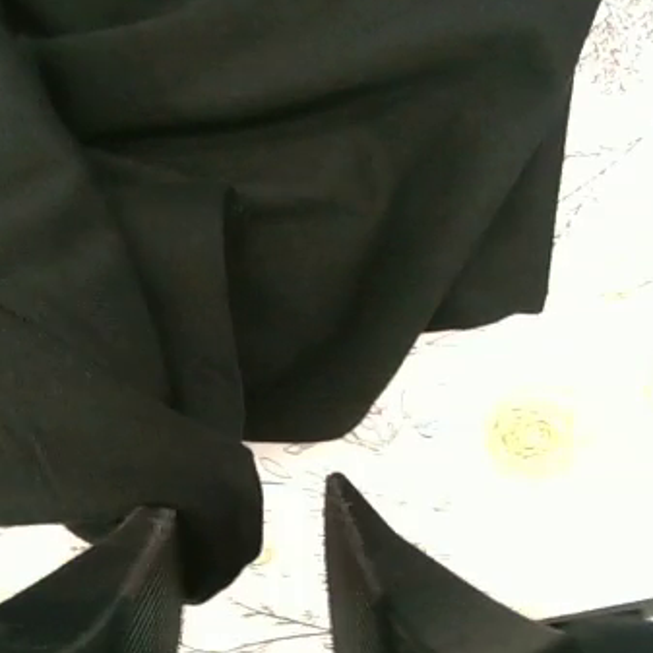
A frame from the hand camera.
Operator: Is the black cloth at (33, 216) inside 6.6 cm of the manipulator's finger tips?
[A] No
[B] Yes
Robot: [A] No
